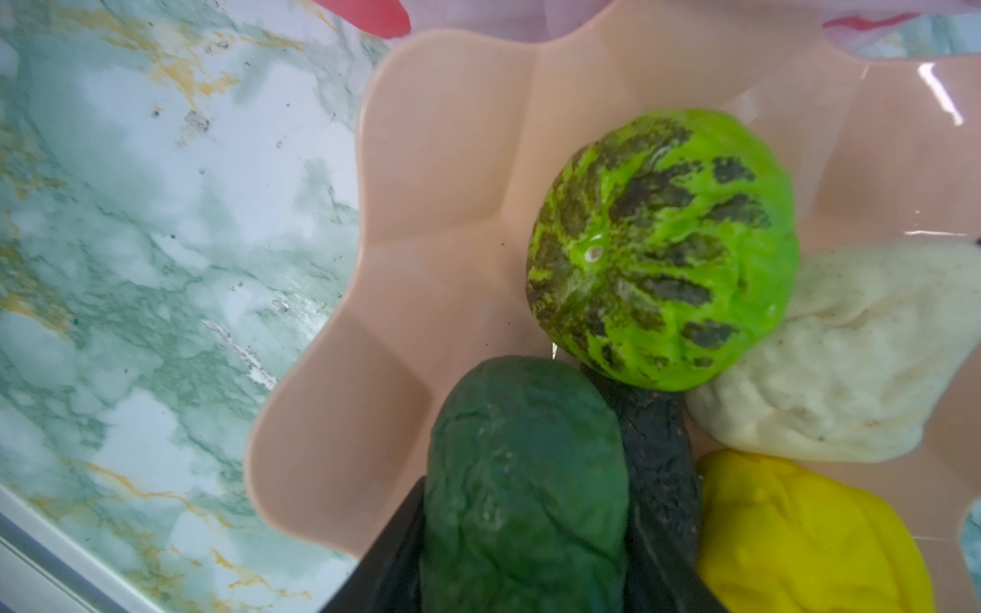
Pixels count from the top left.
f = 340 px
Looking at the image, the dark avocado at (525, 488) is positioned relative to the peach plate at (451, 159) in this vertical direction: down.
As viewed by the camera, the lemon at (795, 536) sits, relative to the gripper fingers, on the right.
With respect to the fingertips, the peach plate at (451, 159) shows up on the left side of the frame.
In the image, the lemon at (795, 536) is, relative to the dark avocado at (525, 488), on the right.
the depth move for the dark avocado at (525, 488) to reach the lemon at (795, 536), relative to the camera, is farther
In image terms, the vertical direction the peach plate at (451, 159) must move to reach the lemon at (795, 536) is down.
